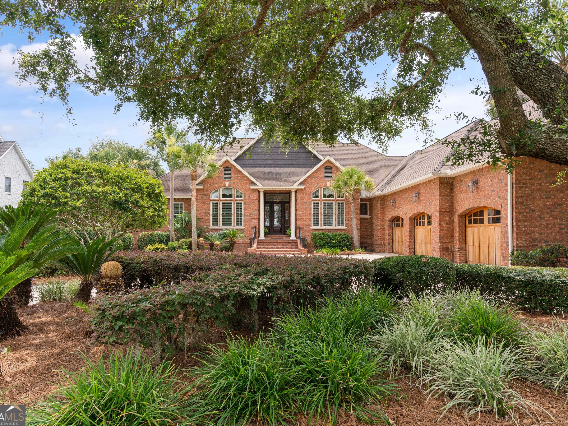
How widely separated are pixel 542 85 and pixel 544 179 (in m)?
7.87

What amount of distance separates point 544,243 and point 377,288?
848 cm

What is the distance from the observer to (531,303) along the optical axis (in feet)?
18.3

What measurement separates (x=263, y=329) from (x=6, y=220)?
5.34 m

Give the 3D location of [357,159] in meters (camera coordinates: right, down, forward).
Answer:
(5.51, -4.03, 24.48)

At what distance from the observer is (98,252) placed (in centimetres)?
637

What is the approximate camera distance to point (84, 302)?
18.8 feet

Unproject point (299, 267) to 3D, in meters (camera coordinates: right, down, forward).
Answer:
(0.24, 0.85, 5.10)

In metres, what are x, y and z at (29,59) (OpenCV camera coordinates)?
(-4.17, -2.53, 5.33)

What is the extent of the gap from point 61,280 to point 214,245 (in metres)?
10.0

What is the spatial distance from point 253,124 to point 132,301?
547 centimetres

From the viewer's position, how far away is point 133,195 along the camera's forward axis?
916cm

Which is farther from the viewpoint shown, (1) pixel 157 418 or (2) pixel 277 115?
(2) pixel 277 115

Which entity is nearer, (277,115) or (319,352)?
(319,352)

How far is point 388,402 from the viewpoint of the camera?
117 inches

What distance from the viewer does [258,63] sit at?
22.3 ft

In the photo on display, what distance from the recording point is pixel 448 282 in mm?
5589

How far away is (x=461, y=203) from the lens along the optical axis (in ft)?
43.6

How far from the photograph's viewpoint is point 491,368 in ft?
9.88

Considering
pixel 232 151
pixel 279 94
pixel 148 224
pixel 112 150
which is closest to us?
pixel 279 94

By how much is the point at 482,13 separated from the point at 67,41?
248 inches

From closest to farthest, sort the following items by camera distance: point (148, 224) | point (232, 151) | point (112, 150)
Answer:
point (148, 224) → point (232, 151) → point (112, 150)
